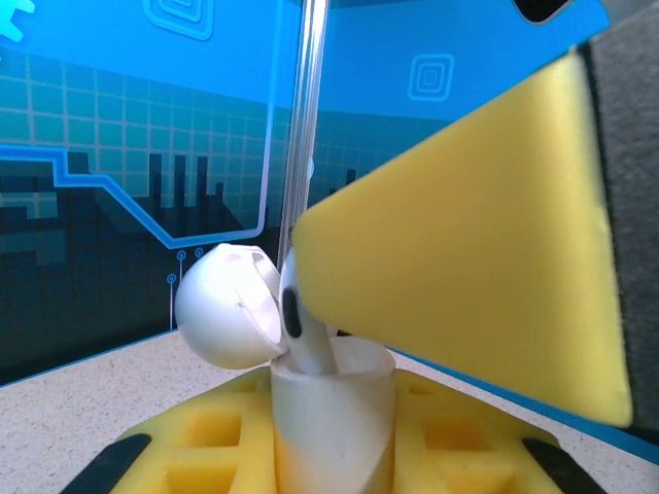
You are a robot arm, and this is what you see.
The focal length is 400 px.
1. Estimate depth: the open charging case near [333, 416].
around 6.0 cm
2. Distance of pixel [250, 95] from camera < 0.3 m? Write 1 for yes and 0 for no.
0
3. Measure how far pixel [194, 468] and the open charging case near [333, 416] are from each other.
around 2.1 cm
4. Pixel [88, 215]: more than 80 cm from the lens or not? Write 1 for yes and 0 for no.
0
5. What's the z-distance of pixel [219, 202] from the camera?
around 73.4 cm
